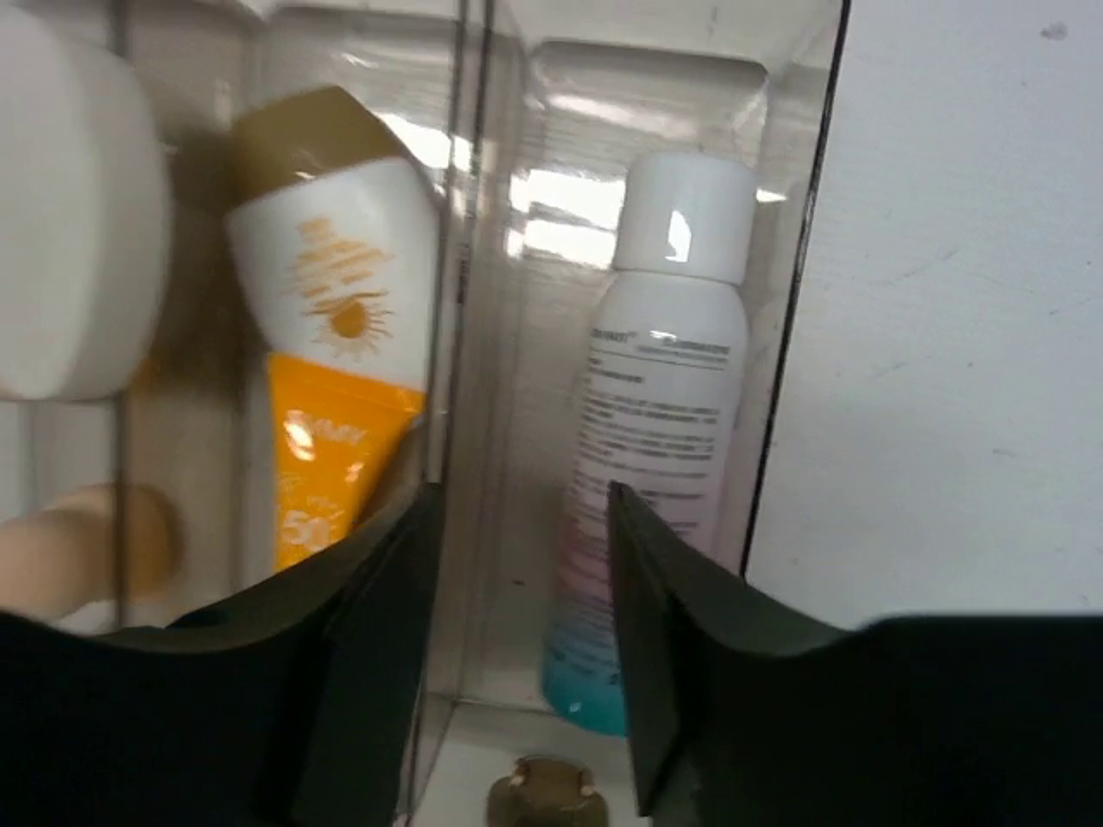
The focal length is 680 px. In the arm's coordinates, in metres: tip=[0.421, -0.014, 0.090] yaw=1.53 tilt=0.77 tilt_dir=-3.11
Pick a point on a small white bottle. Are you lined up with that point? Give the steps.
Small white bottle: pixel (667, 335)
Where the gripper would land, going straight down: (547, 447)
Gap right in the picture ≈ 0.034 m
Gap up in the picture ≈ 0.036 m
Picture right, in the arm's axes = (cos(yaw), sin(yaw)) = (cos(1.53), sin(1.53)) = (0.041, 0.999)
Picture up, in the arm's axes = (-sin(yaw), cos(yaw)) = (-0.999, 0.041)
Move = gap right × picture right + gap up × picture up = 0.034 × (0.041, 0.999) + 0.036 × (-0.999, 0.041) = (-0.035, 0.035) m
Goal = tip + move = (0.421, -0.014) + (-0.035, 0.035) = (0.386, 0.021) m
Length of the move = √((-0.035)² + 0.035²) = 0.049 m
Lined up (within 0.02 m)? 0.049 ≥ 0.02, so no
